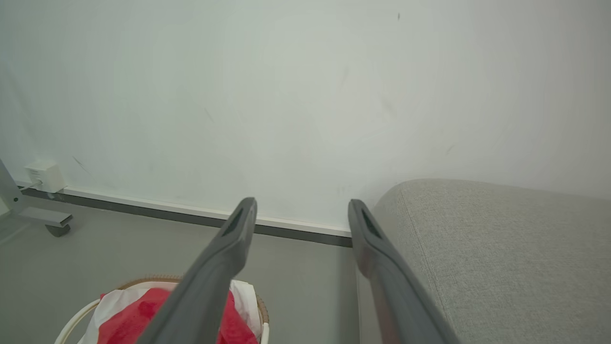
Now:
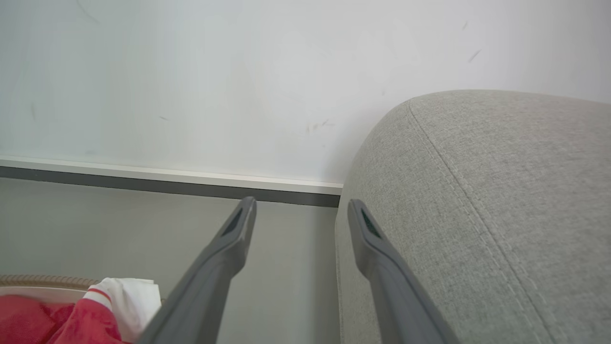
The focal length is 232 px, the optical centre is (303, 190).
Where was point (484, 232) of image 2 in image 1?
[421, 256]
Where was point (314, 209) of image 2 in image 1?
[338, 249]
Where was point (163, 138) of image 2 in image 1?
[237, 192]
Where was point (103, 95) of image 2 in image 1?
[204, 163]
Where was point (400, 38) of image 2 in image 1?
[399, 140]
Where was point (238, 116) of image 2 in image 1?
[291, 181]
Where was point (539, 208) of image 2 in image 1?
[445, 246]
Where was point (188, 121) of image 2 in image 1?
[257, 182]
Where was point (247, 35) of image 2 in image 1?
[304, 136]
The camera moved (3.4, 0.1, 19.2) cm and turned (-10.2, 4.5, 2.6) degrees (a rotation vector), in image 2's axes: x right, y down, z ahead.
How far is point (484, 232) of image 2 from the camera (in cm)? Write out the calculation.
Match in image 1: (421, 256)
Lens distortion: too large to triangulate
Depth ≈ 11.9 cm
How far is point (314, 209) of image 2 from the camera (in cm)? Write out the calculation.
Match in image 1: (338, 249)
Lens distortion: small
Without the rotation = (338, 249) rotated by (10.2, -4.5, -2.6) degrees = (320, 205)
Shift in x = 320 - 314 = 6 px, too small to triangulate
Depth ≈ 55.1 cm
